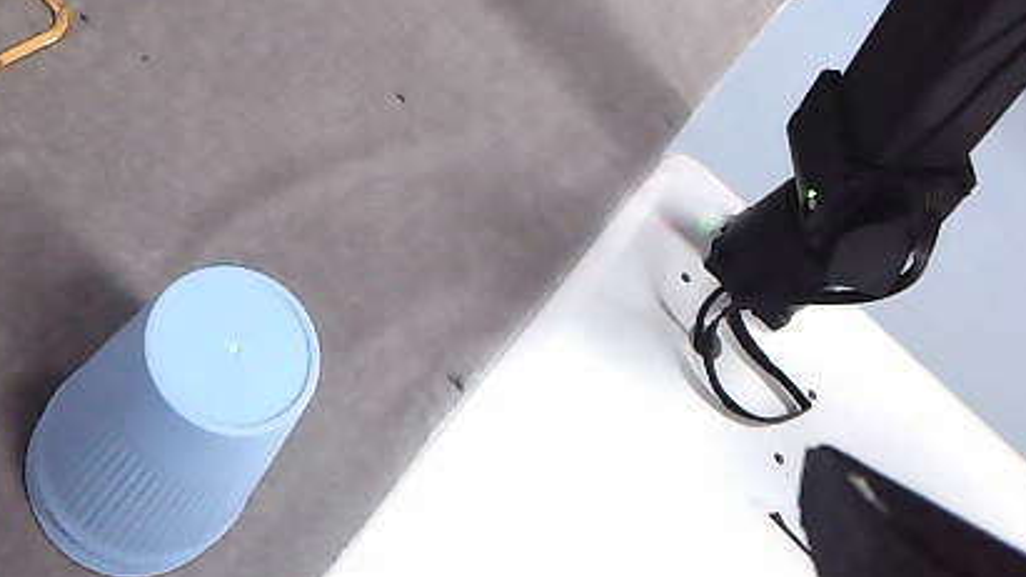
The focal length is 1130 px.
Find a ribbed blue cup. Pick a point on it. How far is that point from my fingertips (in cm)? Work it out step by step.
Where the fingertips would meet: pixel (392, 486), depth ≈ 12.3 cm
Ribbed blue cup: pixel (156, 443), depth ≈ 35.1 cm
Forward = object depth - fingertip depth = 35.1 - 12.3 = 22.8 cm
Right of the fingertips ≈ -7.1 cm
Down from the fingertips ≈ 4.2 cm
Straight-line distance = sqrt(forward^2 + right^2 + down^2) = sqrt(22.8^2 + (-7.1)^2 + 4.2^2) = 24.2 cm
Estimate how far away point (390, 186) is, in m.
0.572
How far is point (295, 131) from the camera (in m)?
0.563
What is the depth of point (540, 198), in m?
0.611
